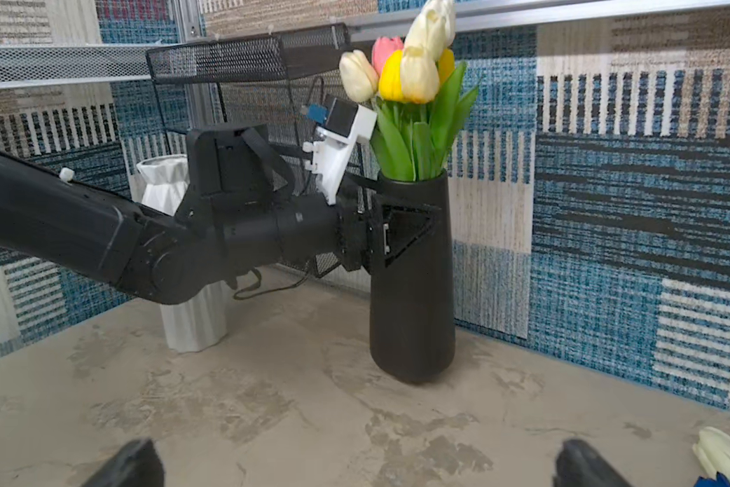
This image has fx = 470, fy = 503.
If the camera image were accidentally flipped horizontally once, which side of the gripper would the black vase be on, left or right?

Left

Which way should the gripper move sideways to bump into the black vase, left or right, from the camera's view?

Right

